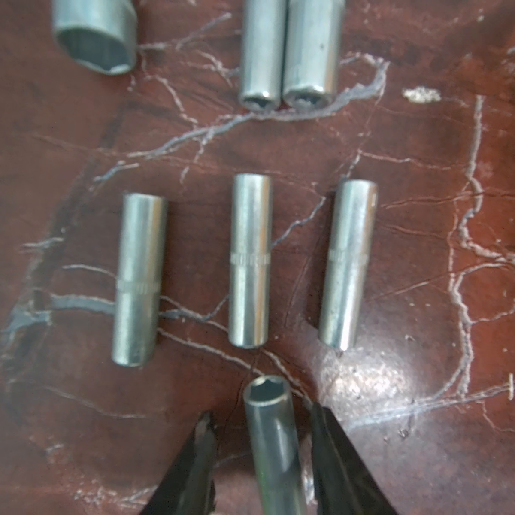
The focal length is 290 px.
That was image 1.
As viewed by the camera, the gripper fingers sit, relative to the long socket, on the right.
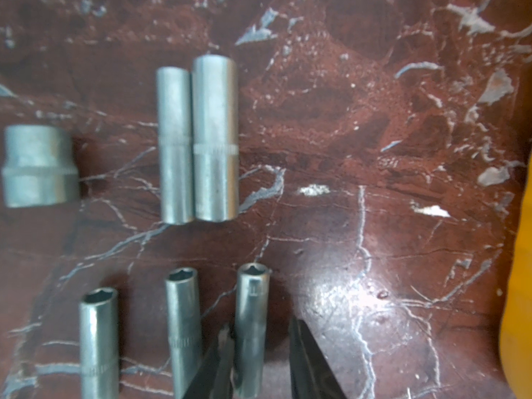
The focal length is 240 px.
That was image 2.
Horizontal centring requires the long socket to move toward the right.
